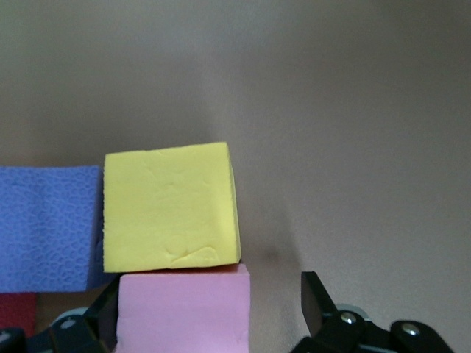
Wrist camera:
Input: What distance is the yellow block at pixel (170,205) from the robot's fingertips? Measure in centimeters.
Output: 5.7 cm.
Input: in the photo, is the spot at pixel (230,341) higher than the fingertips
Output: No.
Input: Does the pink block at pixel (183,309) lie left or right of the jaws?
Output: Left.
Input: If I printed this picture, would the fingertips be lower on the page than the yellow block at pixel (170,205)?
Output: Yes.
